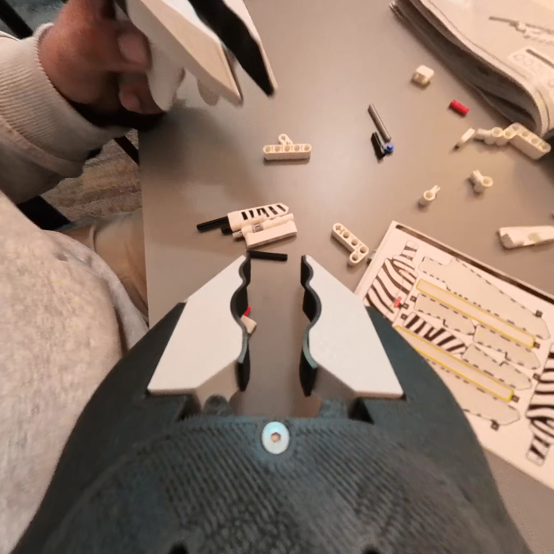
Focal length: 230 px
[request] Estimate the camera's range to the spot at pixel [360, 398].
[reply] 6.2 cm
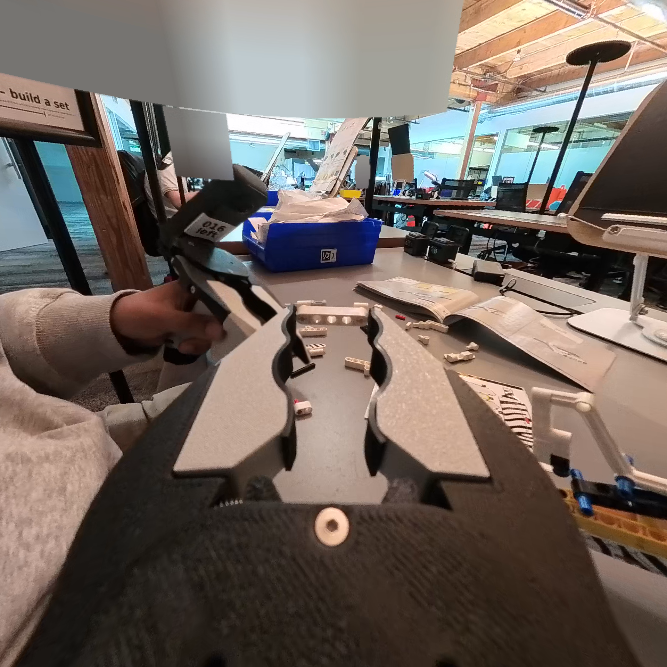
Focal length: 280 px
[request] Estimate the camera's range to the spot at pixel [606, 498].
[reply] 13.2 cm
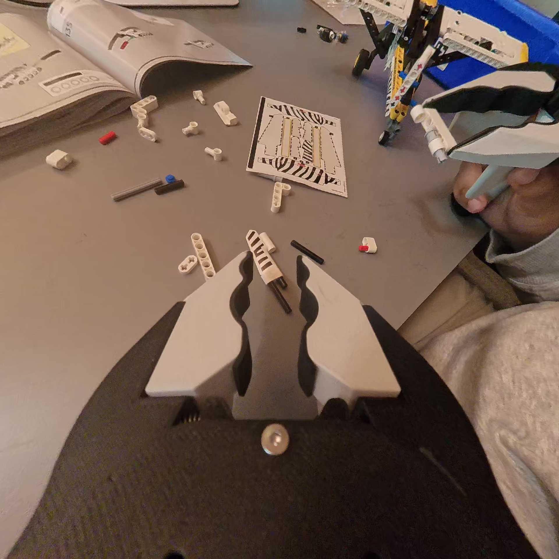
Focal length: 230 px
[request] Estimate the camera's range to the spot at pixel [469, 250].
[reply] 25.2 cm
